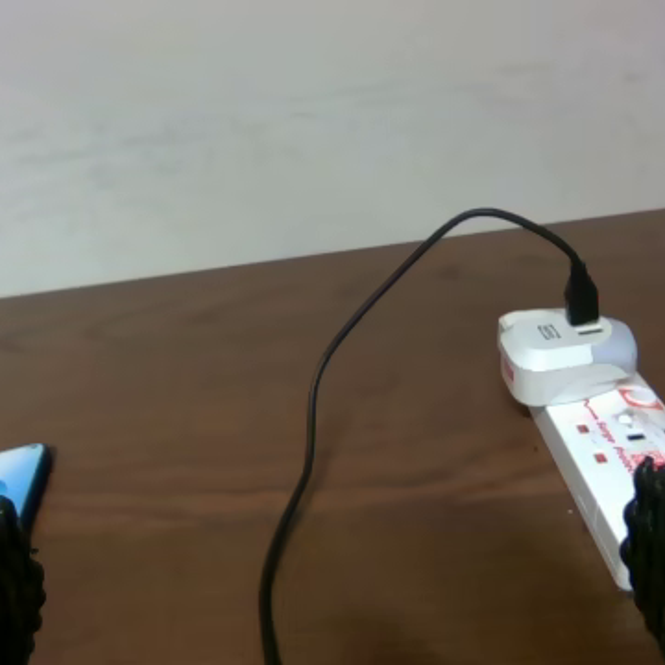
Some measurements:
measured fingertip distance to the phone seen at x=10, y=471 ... 0.350 m
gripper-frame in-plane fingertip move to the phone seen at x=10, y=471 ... left: 0.194 m; down: 0.170 m
